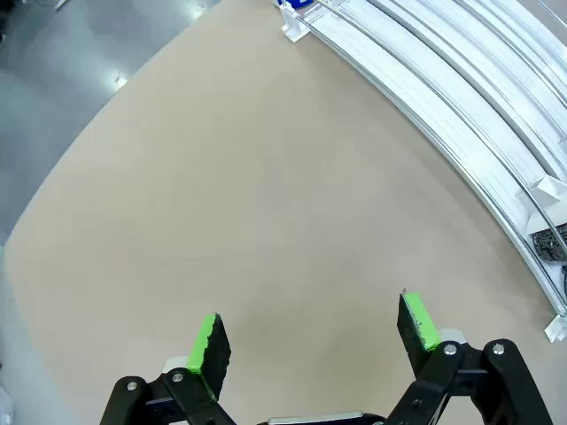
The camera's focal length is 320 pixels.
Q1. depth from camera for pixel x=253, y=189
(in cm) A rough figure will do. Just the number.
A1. 26

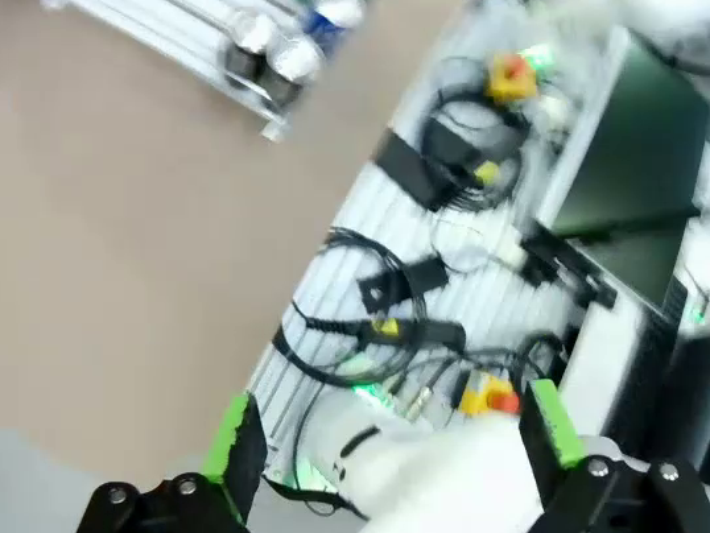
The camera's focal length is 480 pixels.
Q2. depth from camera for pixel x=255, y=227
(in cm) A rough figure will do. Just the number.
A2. 56

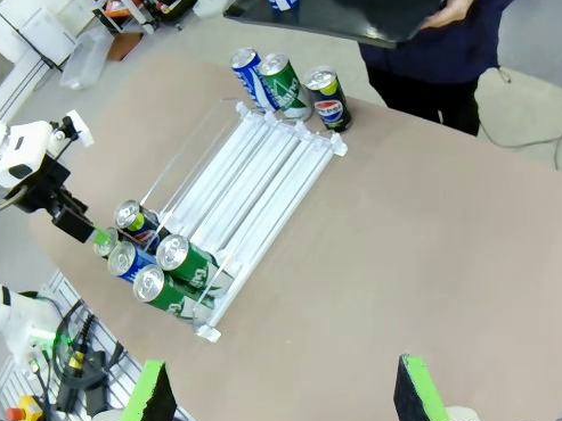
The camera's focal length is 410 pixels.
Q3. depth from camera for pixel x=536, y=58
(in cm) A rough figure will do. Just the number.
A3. 163

